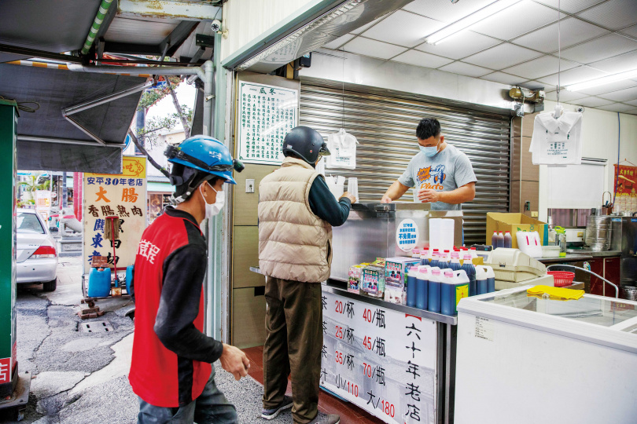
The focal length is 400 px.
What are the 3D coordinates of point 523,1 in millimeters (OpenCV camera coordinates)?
(2043, -2106, 3992)

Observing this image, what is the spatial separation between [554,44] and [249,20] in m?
3.88

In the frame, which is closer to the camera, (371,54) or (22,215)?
(371,54)

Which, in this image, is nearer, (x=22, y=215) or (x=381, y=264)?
(x=381, y=264)

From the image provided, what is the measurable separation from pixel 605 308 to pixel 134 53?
5.58 metres

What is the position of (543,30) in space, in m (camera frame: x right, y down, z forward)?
(2.59, -2.10, 4.61)

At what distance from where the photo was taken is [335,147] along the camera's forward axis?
187 inches

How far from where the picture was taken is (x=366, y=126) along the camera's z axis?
5625 millimetres

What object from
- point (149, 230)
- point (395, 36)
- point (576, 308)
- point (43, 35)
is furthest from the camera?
point (395, 36)

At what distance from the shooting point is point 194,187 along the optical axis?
1570 mm

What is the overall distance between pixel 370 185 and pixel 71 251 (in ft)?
47.7

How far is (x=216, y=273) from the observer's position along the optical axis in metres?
3.99

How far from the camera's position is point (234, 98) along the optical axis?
400cm

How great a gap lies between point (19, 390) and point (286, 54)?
11.0 feet

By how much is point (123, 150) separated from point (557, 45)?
24.3 feet

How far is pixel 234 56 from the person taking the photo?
3.68 m

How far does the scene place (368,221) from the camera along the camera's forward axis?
298cm

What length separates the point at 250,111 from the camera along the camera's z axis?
161 inches

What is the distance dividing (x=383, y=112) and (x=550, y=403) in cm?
469

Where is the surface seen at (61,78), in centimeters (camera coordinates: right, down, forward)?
(-336, -174, 523)

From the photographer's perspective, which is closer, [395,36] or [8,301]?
[8,301]

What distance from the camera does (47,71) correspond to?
501 cm

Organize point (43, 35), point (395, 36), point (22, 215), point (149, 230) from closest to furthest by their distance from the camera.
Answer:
point (149, 230)
point (43, 35)
point (395, 36)
point (22, 215)
